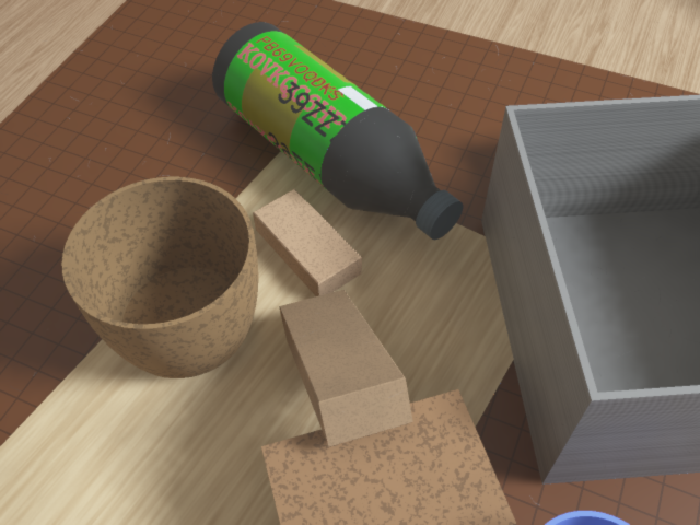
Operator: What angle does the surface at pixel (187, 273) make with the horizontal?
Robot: 1°
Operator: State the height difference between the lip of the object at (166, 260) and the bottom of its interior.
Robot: 3 in
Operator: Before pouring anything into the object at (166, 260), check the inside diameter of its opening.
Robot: 4 in
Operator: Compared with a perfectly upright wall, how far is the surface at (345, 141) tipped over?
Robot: 55°
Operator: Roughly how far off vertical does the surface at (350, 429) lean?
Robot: 35°
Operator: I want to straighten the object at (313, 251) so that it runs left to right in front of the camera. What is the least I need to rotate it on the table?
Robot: 52°
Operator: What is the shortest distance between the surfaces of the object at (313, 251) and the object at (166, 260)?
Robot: 1 in
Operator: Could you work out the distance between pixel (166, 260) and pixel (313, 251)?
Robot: 4 in
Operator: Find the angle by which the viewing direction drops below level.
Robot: 54°
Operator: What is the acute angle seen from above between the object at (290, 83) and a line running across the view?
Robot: 48°
